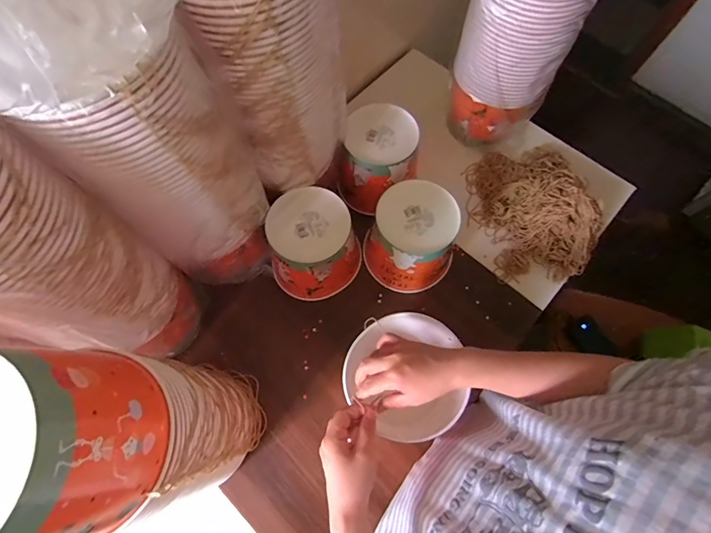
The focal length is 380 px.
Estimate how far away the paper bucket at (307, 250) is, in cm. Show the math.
Opposite edges: (313, 186), (313, 301)
True size: about 19.1 cm
Size in the image = 301 - 186 = 115 px
Depth = focal length * true size / size in the image = 380 * 19.1 / 115 = 63.1 cm
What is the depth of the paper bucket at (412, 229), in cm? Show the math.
Opposite edges: (411, 179), (411, 293)
True size: about 19.1 cm
Size in the image = 293 - 179 = 114 px
Depth = focal length * true size / size in the image = 380 * 19.1 / 114 = 63.7 cm
